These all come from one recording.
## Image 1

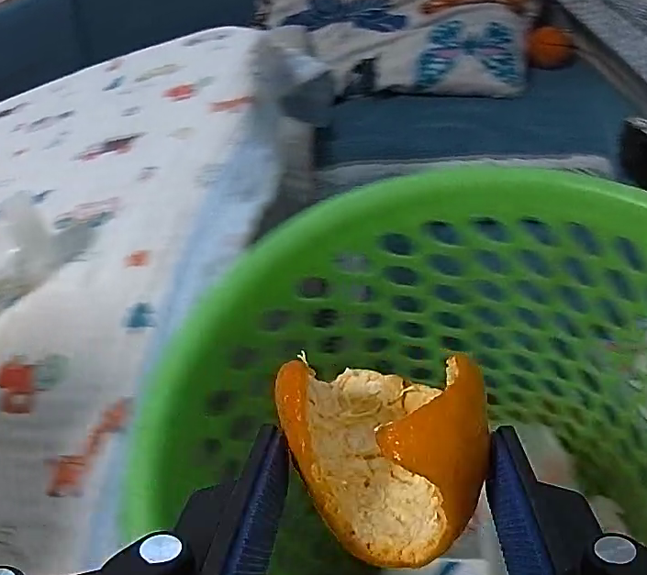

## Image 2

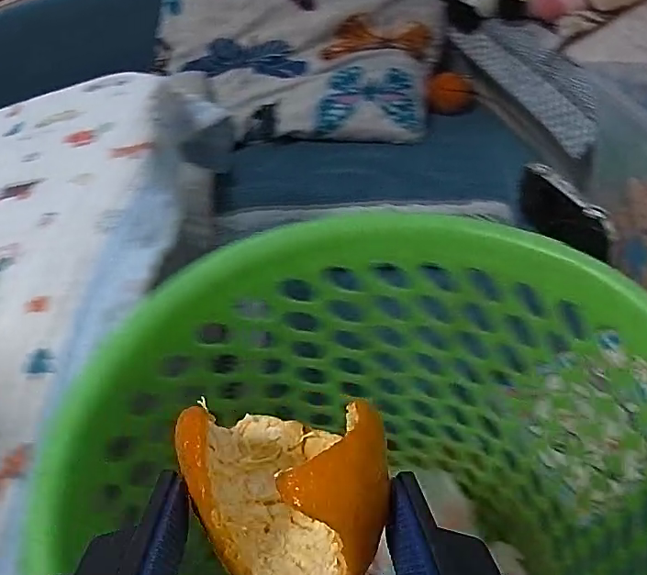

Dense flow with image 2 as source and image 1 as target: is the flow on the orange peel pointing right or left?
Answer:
Right.
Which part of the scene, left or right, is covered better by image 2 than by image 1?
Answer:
Right.
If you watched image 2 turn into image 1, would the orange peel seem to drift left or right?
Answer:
Right.
